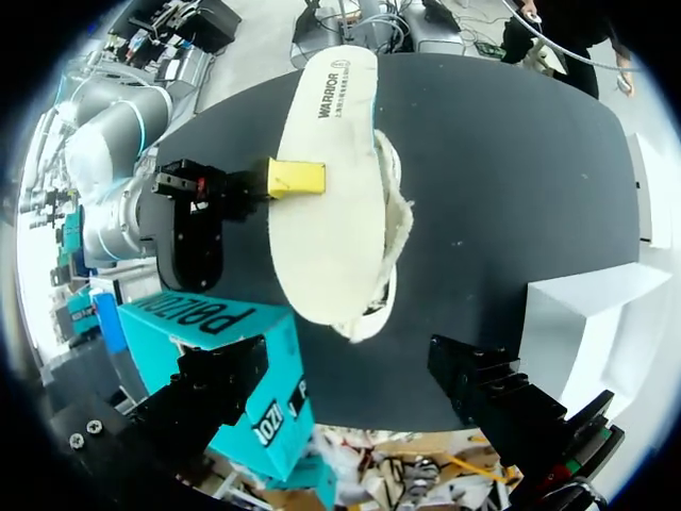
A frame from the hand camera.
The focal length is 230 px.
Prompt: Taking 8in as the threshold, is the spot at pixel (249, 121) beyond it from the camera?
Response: Yes.

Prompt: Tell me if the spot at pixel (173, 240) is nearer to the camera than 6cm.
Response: No.

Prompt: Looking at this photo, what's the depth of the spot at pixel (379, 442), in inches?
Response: 43.1in.

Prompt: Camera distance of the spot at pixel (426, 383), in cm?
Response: 31.4cm.

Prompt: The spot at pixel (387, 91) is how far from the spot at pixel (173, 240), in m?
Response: 0.325m.

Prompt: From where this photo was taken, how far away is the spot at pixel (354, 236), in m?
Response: 0.146m.

